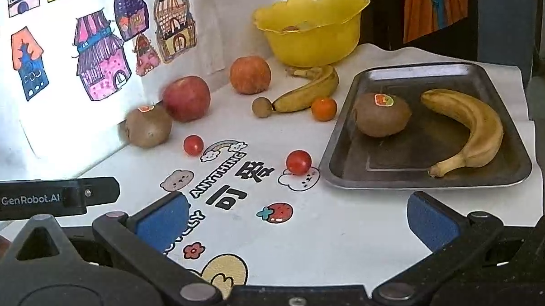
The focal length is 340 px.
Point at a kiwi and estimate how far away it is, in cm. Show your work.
Position in the image: (380, 114)
Opposite edges: (353, 114), (410, 117)
Size in the image = √((410 − 353)² + (117 − 114)²) = 57 px
Actual size ≈ 6.4 cm
Distance from the camera = focal length × actual size ÷ size in the image = 340 × 6.4 ÷ 57 = 38.2 cm
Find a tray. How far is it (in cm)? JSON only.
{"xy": [355, 161], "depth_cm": 34.6}
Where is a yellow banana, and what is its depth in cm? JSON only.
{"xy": [483, 122], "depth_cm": 30.6}
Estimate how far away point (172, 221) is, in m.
0.11
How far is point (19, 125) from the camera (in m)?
0.29
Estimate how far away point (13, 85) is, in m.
0.28
